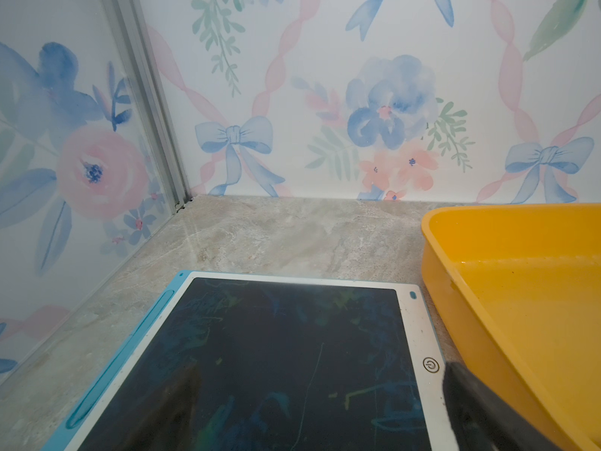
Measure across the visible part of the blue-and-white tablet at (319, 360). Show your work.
Physical span: about 28.2 cm
Edges: (112, 360), (443, 360)
Span in the image = 443 - 112 = 331 px
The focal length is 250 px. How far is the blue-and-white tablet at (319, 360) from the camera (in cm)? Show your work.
Depth = focal length * physical span / span in the image = 250 * 28.2 / 331 = 21.3 cm
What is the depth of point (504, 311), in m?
0.255
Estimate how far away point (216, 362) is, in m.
0.211
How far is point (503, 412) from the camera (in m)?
0.069
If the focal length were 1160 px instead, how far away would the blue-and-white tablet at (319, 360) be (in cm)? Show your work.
Depth = focal length * physical span / span in the image = 1160 * 28.2 / 331 = 98.8 cm
